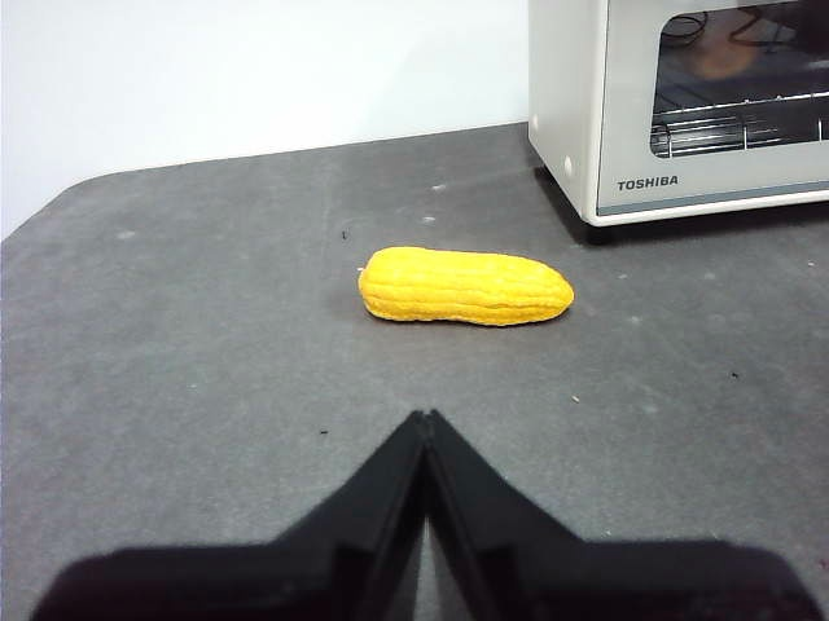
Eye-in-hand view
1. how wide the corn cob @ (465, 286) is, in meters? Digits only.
0.045
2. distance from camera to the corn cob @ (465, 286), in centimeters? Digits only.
36.0
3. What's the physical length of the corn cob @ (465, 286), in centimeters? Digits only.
13.7
